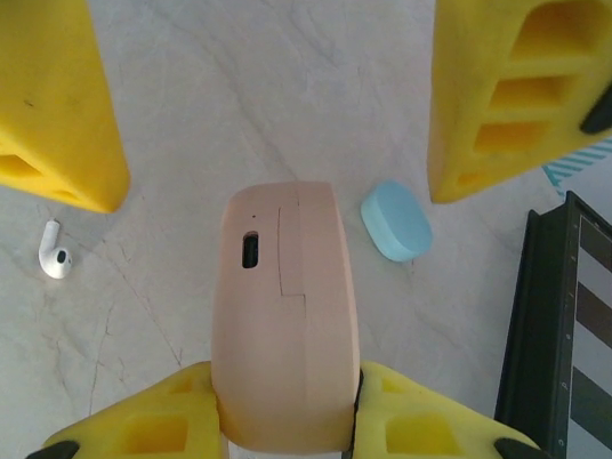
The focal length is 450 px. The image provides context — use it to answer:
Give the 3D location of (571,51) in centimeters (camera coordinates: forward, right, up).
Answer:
(6.2, 3.6, 2.4)

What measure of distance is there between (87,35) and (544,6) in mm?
81

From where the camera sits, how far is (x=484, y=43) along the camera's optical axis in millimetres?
62

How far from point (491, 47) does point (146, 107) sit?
0.866 feet

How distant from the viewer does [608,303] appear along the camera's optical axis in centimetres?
37.6

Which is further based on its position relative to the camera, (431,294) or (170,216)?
(431,294)

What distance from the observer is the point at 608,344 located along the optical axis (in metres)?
0.351

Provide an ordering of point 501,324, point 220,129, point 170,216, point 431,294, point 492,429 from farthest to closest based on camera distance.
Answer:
1. point 501,324
2. point 431,294
3. point 220,129
4. point 170,216
5. point 492,429

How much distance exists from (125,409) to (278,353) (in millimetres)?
26

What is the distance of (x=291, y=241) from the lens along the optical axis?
0.284 ft

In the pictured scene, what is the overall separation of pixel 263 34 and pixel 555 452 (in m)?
0.364

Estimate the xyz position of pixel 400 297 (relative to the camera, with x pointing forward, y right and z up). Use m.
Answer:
(0.324, 0.066, -0.048)

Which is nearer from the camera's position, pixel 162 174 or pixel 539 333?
pixel 162 174

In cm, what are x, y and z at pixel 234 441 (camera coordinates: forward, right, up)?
(6.3, -1.0, -3.0)

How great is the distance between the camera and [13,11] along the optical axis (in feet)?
0.222

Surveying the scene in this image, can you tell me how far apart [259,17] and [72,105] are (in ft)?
1.093

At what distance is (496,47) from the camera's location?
0.204ft

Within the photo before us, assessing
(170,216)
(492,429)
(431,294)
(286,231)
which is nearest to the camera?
(492,429)

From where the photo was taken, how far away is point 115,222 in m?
0.243

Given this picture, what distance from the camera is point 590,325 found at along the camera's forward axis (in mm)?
351

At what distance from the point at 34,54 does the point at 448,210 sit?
0.362 m

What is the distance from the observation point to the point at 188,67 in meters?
0.319

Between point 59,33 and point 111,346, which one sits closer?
point 59,33
